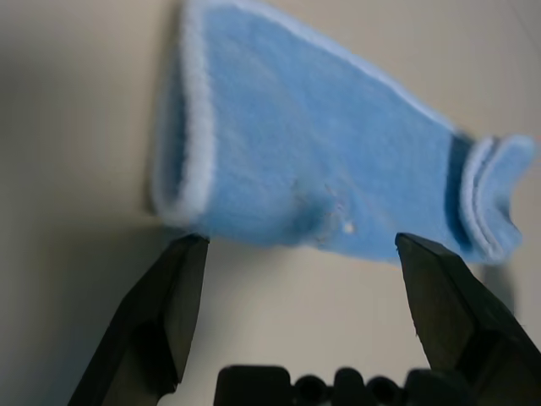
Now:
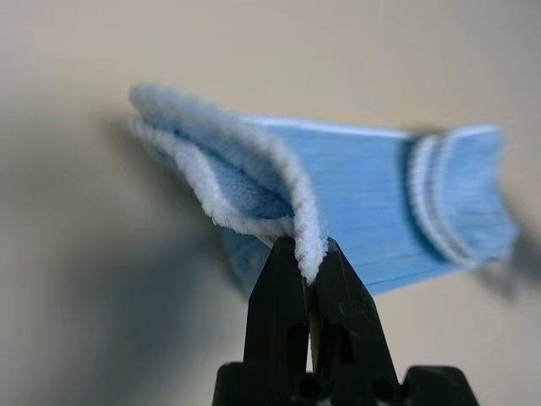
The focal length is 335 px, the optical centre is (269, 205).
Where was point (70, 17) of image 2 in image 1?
out of view
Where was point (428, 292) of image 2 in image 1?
hidden
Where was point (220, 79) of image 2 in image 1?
out of view
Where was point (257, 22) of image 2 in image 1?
out of view
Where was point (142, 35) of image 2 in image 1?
out of view
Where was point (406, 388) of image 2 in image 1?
on the gripper
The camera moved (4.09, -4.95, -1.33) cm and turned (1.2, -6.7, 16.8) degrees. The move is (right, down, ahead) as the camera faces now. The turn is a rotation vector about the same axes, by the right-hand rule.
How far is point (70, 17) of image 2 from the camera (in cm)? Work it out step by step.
Match in image 1: out of view, so can't triangulate
Estimated depth ≈ 15.0 cm
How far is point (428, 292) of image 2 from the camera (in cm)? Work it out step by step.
Match in image 1: hidden, so can't triangulate
Estimated depth ≈ 24.6 cm
